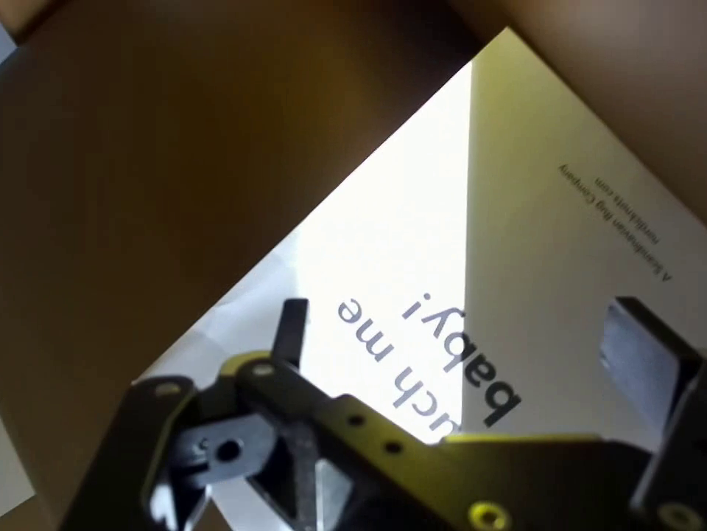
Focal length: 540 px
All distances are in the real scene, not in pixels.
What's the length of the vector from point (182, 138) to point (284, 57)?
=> Around 9.4 cm
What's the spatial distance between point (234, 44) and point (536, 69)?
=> Around 22.6 cm
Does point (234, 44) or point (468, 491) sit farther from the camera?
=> Point (234, 44)
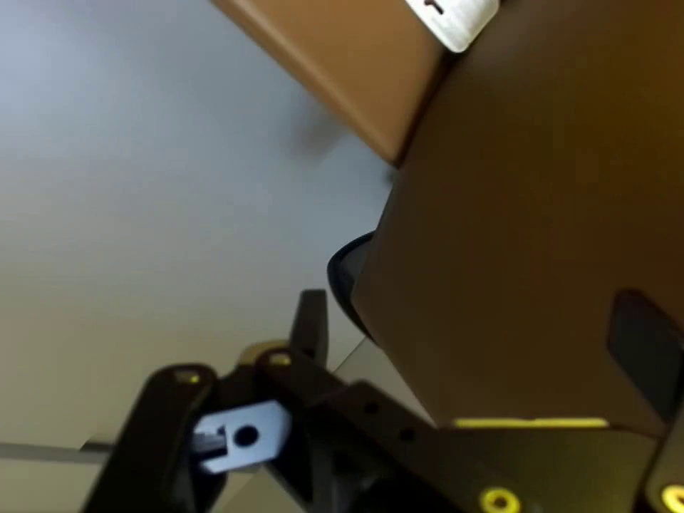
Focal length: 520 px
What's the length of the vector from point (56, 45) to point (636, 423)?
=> Around 155.9 cm
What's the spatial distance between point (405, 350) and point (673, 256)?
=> Around 25.7 cm
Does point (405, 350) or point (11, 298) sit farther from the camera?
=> Point (11, 298)
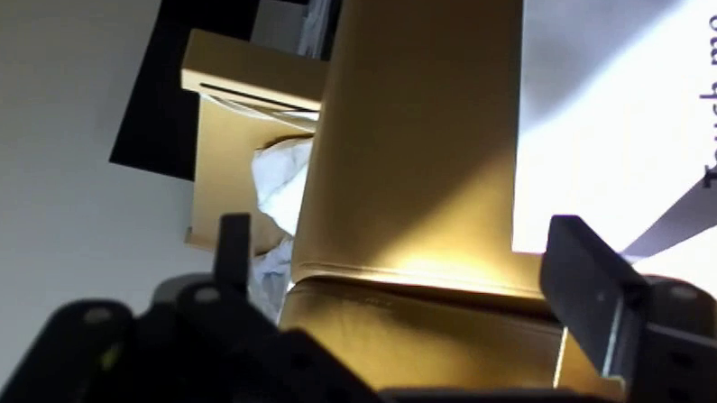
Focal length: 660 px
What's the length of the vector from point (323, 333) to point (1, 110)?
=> Around 210.7 cm
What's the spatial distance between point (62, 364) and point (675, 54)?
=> Around 50.4 cm
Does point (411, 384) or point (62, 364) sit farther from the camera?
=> Point (411, 384)
